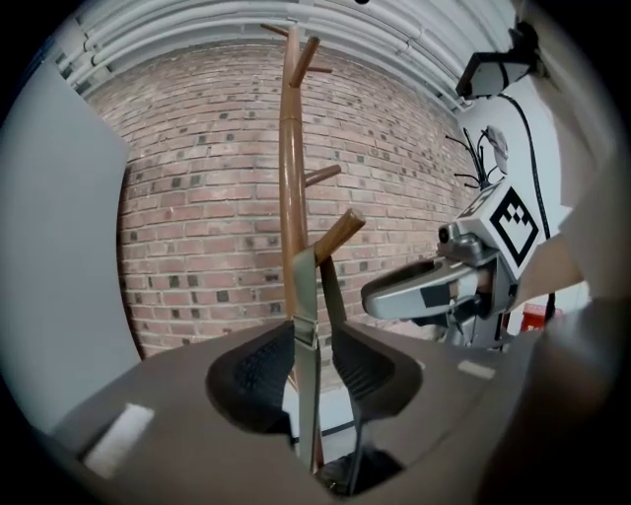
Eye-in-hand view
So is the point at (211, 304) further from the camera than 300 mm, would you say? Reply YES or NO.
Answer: YES
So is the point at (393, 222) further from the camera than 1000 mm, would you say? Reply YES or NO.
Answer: NO
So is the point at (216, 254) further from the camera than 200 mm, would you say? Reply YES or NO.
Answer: YES
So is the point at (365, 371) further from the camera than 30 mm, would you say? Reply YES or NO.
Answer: YES
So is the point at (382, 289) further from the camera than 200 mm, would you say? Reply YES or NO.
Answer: NO
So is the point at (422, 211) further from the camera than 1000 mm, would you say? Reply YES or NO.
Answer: NO
